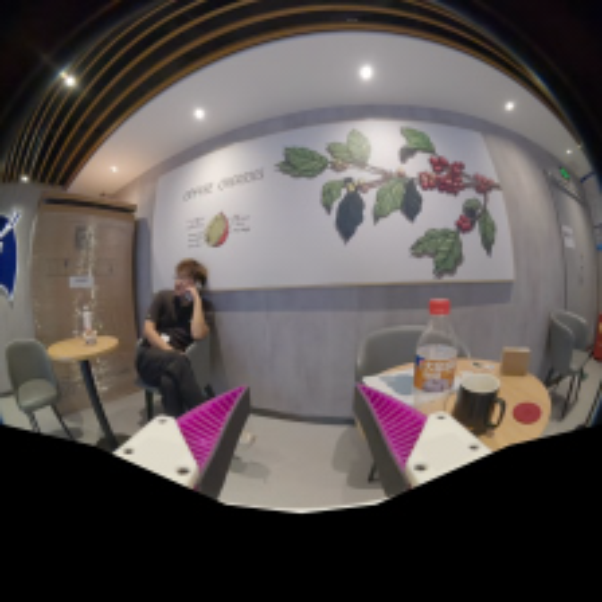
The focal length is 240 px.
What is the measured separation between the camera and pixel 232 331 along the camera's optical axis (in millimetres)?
1750

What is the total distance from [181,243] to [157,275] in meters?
0.413

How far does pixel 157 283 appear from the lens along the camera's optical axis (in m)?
1.856

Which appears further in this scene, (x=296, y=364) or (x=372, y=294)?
(x=296, y=364)

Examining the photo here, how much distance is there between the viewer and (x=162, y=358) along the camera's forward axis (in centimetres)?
117.1

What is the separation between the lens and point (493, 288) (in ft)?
3.979

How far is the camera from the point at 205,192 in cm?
164.9

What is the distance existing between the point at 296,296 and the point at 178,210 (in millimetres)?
1281

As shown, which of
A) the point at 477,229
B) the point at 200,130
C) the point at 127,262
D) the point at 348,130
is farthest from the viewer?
the point at 127,262

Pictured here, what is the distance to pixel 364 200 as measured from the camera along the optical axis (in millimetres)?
1369

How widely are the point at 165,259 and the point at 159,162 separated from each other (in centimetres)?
110.6

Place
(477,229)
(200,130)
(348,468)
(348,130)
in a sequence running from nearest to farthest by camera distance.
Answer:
(348,468)
(477,229)
(348,130)
(200,130)

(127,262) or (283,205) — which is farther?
(127,262)

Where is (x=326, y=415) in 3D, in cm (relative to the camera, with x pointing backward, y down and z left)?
(-162.3, 87.3, -19.1)

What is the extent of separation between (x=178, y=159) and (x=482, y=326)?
2900 mm

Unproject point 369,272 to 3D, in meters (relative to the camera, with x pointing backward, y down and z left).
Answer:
(-1.409, -0.167, -0.422)

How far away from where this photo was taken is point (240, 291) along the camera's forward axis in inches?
66.63

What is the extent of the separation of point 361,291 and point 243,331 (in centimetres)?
90.7

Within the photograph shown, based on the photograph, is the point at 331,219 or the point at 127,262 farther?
the point at 127,262

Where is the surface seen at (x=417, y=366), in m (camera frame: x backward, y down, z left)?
(-0.319, 0.103, -0.179)

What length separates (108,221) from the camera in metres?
1.493

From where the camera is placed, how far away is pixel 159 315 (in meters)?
1.506

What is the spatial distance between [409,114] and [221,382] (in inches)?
106.19
